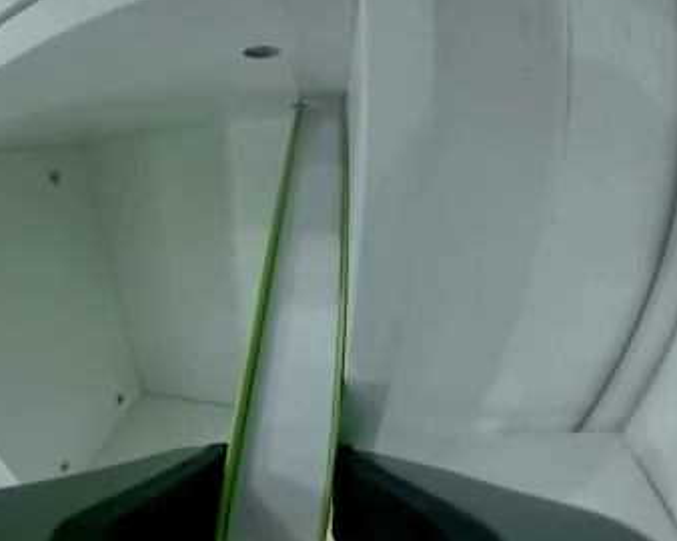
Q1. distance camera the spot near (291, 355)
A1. 0.104 metres

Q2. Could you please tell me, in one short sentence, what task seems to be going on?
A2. A gripper seems to be putting a slim object into a white shelf compartment or taking it out.

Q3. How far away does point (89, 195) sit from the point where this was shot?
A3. 0.288 metres

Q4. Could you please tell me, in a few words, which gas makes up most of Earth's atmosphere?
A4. Nitrogen

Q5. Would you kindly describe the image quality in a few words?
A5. Slightly soft, with a cool greenish tint

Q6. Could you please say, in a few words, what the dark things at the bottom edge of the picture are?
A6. The gripper's fingers

